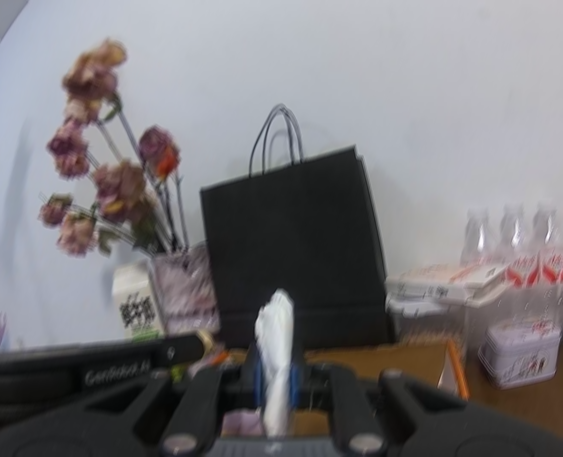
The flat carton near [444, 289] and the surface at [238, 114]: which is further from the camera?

surface at [238, 114]

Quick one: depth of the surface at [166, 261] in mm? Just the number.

479

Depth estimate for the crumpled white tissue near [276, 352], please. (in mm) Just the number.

111

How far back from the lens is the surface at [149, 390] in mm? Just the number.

70

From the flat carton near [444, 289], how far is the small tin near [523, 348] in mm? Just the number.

138

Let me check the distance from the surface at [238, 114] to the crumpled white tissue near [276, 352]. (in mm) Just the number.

519

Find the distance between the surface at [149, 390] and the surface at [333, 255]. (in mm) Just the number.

340

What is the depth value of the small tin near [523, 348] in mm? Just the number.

284

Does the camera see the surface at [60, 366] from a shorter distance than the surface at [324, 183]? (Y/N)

Y

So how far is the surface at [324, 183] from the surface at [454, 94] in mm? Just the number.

274

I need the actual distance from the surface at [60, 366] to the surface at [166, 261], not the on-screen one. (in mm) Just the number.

420

